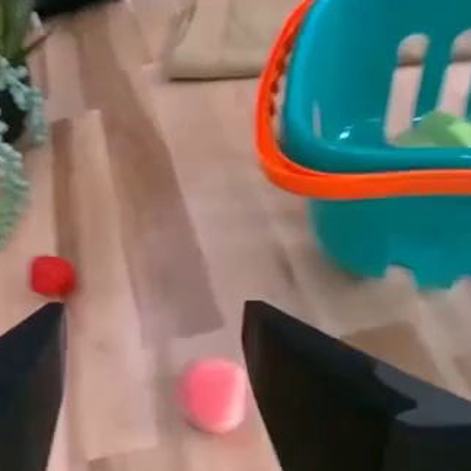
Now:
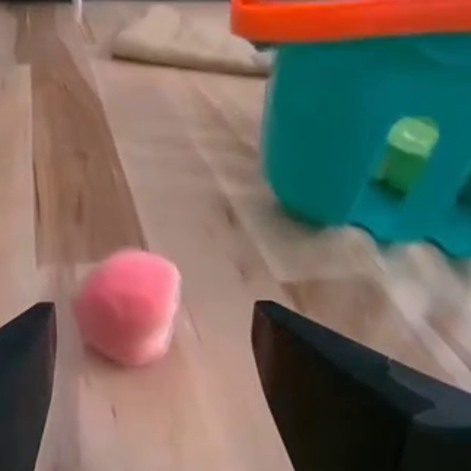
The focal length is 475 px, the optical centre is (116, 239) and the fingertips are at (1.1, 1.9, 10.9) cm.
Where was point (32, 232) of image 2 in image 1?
[135, 316]
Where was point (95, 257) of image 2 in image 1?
[184, 334]
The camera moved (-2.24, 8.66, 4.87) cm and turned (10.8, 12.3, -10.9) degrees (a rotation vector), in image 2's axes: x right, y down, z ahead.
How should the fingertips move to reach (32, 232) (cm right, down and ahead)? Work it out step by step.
Match in image 1: (135, 316)
Lens distortion: small
Without the rotation = (135, 316) rotated by (-10.8, -12.3, 10.9) degrees = (6, 406)
Disparity in y = 406 - 232 = 174 px
Pixels from centre = 406 - 239 = 167 px
Depth = (focal length * move down - pixels from centre * move ahead) / disparity = (475 * 8.66 - 167 * 4.87) / 174 = (4113.5 - 813.29) / 174 = 3300.21 / 174 = 19.0 cm
Right of the camera = (x - centre x) * depth / focal length = (32 - 116) * 19.0 / 475 = -3.4 cm
Down from the camera = (y - centre y) * depth / focal length = (232 - 239) * 19.0 / 475 = -0.3 cm
Offset = (right, down, depth) - fingertips = (-3.4, -0.3, 19.0) - (1.1, 1.9, 10.9) = (-4.5, -2.2, 8.1) cm
Would closing now pinch that exact spot? no
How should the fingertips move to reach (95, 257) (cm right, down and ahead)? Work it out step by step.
Match in image 1: (184, 334)
Lens distortion: small
Without the rotation = (184, 334) rotated by (-10.8, -12.3, 10.9) degrees = (54, 433)
Disparity in y = 433 - 257 = 176 px
Pixels from centre = 433 - 239 = 194 px
Depth = (focal length * move down - pixels from centre * move ahead) / disparity = (475 * 8.66 - 194 * 4.87) / 176 = (4113.5 - 944.78) / 176 = 3168.72 / 176 = 18.0 cm
Right of the camera = (x - centre x) * depth / focal length = (95 - 116) * 18.0 / 475 = -0.8 cm
Down from the camera = (y - centre y) * depth / focal length = (257 - 239) * 18.0 / 475 = 0.7 cm
Offset = (right, down, depth) - fingertips = (-0.8, 0.7, 18.0) - (1.1, 1.9, 10.9) = (-1.9, -1.2, 7.1) cm
Would closing now pinch that exact spot? no
